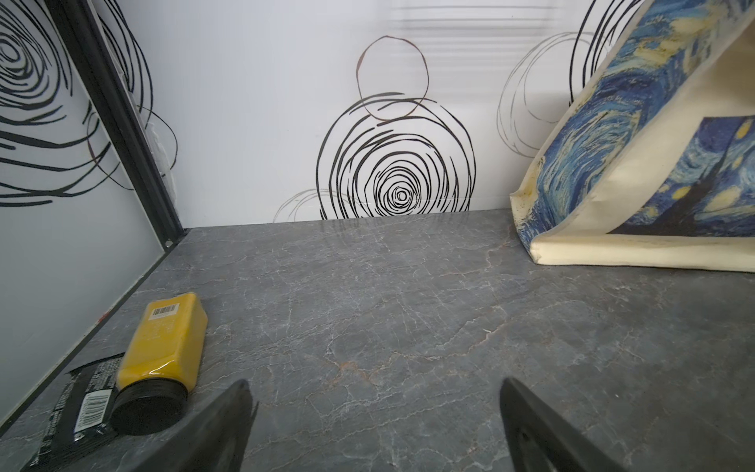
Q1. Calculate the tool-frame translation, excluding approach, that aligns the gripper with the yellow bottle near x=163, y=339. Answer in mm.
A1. 177 mm left, then 82 mm down.

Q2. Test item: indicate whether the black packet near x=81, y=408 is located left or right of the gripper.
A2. Left.

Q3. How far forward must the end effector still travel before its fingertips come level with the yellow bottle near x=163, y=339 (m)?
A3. 0.099 m.

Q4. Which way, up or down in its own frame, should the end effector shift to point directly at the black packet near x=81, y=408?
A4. Down.

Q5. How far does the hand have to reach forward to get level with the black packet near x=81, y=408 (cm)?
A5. 6.0 cm.

